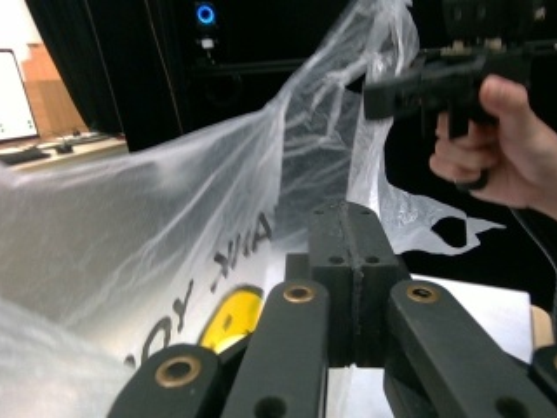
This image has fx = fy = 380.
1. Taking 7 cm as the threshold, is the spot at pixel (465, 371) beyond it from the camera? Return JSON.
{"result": false}
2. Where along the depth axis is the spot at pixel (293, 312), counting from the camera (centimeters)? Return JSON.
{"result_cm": 6.6}
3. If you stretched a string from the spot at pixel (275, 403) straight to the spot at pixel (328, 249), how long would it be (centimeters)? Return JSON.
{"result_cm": 4.5}
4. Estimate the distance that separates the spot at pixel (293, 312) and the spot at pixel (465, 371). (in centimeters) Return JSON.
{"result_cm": 2.8}
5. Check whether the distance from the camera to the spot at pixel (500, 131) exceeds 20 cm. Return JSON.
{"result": true}
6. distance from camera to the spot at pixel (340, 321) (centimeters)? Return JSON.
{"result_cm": 7.9}
